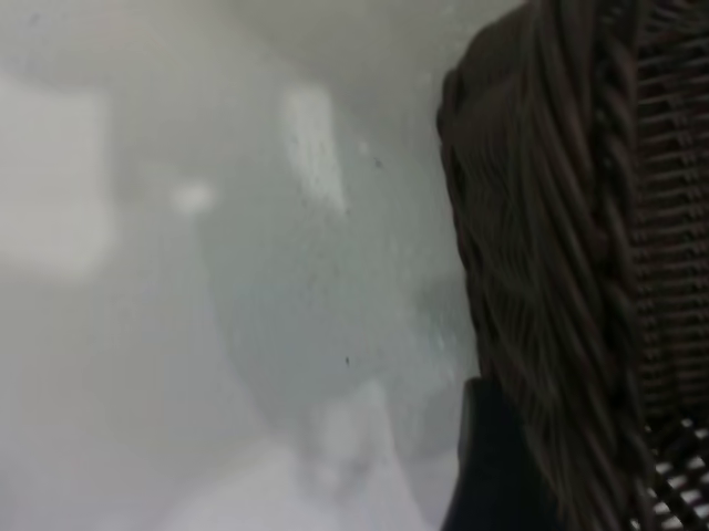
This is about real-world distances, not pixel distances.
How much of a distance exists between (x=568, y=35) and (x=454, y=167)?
89 millimetres

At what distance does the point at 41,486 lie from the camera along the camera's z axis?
0.20 m

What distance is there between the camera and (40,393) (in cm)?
19.1

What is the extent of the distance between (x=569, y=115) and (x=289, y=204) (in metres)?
0.10

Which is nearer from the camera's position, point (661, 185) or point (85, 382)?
point (85, 382)

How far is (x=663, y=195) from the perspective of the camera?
0.23m

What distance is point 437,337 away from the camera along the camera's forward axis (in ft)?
0.74

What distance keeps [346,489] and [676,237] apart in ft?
0.46

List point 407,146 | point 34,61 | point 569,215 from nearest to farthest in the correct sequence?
point 569,215 < point 34,61 < point 407,146

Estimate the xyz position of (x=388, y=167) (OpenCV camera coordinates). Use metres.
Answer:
(0.008, -0.033, 0.208)

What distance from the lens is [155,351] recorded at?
0.20 metres

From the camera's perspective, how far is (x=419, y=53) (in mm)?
204

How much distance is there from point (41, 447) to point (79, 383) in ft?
0.07

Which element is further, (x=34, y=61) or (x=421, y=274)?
(x=421, y=274)

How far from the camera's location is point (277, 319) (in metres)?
0.21

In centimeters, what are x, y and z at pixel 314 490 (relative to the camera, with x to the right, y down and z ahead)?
(-1.6, 7.1, 22.2)

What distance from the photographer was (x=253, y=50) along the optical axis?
0.624 ft

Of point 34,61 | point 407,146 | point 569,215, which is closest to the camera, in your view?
point 569,215

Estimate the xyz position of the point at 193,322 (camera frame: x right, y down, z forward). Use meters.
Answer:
(-0.050, 0.014, 0.200)

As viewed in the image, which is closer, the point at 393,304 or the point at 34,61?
the point at 34,61

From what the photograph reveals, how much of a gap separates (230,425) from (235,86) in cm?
10.1

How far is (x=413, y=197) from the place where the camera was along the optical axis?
212 millimetres
